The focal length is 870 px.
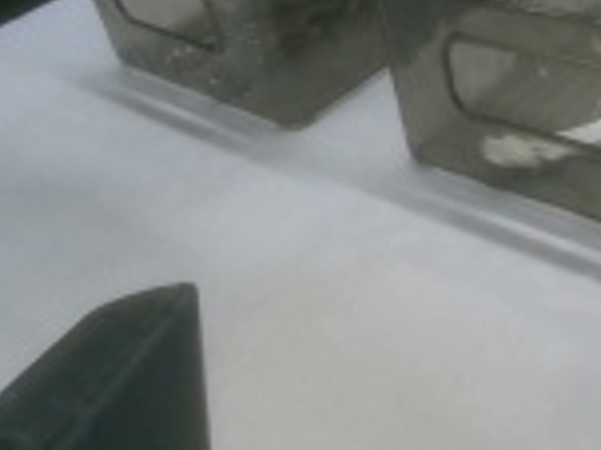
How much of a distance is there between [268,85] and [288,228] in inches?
3.05

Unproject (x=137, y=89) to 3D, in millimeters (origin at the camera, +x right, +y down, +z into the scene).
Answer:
(-78, -67, 453)

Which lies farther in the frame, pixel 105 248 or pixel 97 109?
pixel 97 109

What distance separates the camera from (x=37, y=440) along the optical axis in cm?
7.2

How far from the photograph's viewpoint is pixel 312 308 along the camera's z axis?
29.0 centimetres

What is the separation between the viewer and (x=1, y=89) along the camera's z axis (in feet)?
1.610

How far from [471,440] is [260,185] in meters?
0.160

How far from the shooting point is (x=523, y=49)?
263 mm

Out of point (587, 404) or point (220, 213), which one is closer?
point (587, 404)

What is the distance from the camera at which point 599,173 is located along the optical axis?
26.9 centimetres

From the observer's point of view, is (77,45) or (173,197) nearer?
(173,197)

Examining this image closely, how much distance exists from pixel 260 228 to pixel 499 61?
11.2 centimetres

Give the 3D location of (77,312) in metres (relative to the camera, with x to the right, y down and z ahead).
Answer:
(-0.077, 0.032, 0.322)

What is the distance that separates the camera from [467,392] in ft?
0.798

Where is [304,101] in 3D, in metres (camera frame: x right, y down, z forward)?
(0.003, -0.053, 0.382)

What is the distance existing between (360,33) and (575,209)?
14.5 cm

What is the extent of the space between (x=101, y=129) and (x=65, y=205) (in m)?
0.059

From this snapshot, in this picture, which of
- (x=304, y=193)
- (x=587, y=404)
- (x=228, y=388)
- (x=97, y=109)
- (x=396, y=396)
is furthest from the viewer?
(x=97, y=109)

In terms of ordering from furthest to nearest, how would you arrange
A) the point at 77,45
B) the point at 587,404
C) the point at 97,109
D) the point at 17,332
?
1. the point at 77,45
2. the point at 97,109
3. the point at 17,332
4. the point at 587,404

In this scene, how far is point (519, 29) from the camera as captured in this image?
260 mm

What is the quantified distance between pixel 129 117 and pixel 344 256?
16.9 cm

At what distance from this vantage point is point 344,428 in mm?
246

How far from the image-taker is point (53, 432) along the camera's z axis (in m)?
0.072
